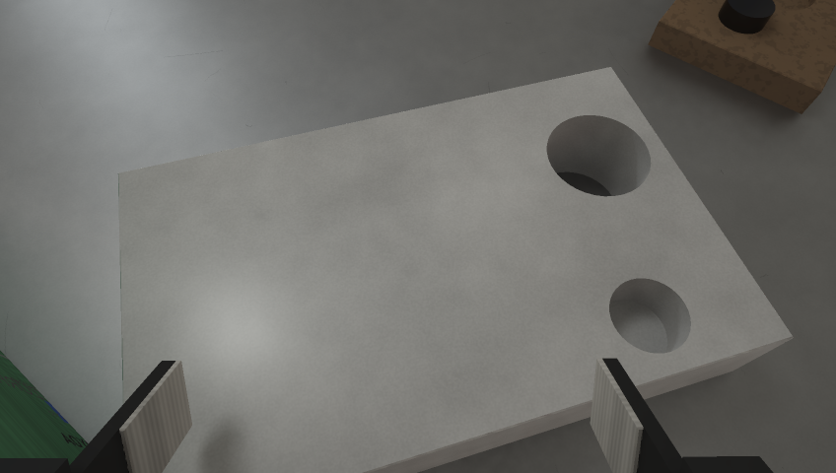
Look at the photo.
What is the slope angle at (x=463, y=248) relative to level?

0 deg

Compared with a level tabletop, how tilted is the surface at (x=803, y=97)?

90 deg

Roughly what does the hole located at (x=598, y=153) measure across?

4.0 centimeters

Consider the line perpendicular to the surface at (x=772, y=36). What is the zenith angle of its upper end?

0 deg

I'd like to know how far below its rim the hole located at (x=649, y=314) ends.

1.8 centimeters

